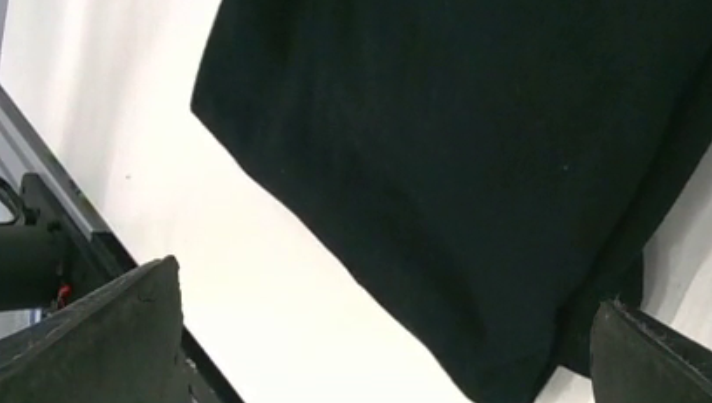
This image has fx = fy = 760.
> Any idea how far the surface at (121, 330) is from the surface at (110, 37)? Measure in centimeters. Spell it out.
forty-four centimetres
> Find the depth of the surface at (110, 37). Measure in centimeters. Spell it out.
fifty-two centimetres
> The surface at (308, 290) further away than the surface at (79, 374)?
yes
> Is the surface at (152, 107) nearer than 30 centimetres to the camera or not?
no
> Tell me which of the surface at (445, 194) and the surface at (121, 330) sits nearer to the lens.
the surface at (121, 330)
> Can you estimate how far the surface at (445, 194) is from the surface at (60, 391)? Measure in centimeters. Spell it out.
eighteen centimetres
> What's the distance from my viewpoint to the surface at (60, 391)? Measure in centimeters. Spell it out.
ten centimetres
